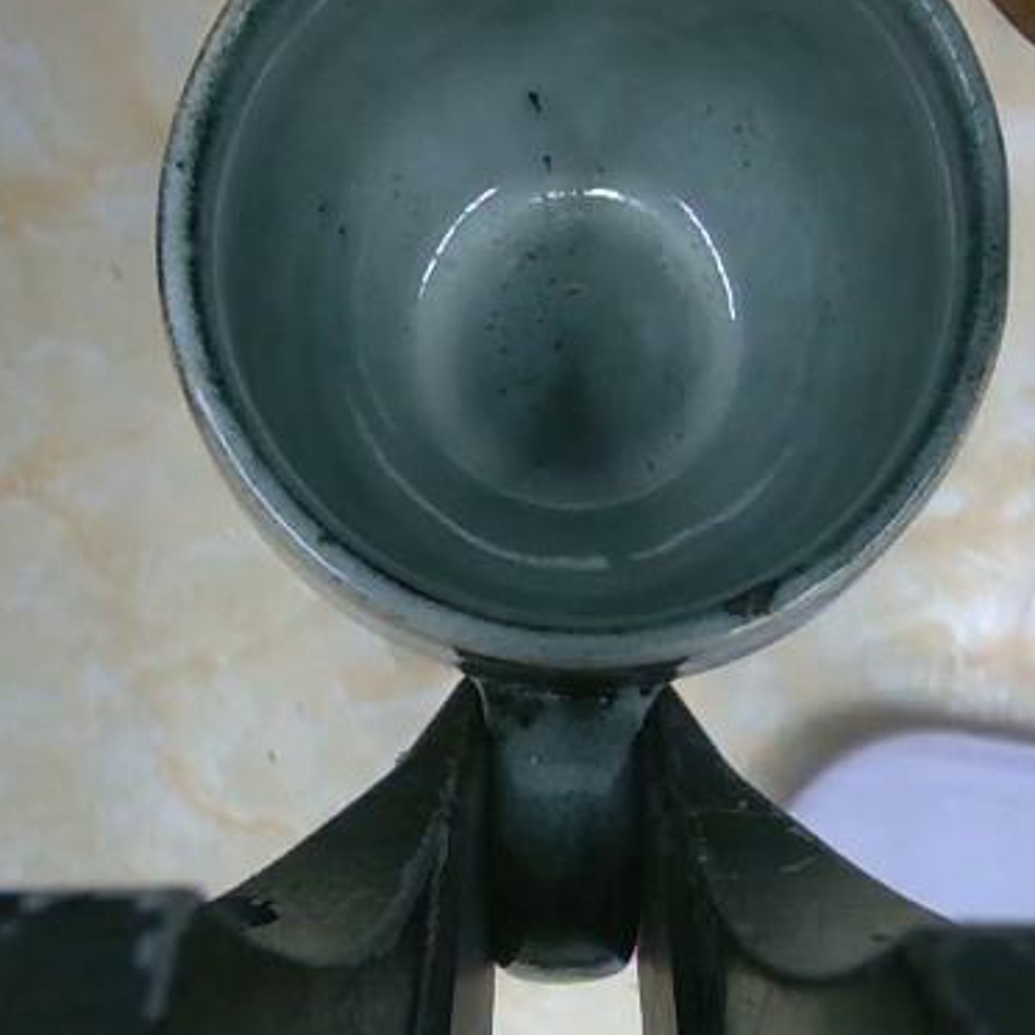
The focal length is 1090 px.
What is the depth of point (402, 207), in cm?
12.7
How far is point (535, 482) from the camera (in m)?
0.135
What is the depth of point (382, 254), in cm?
12.7
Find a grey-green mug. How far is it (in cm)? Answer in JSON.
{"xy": [585, 218], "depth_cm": 13.4}
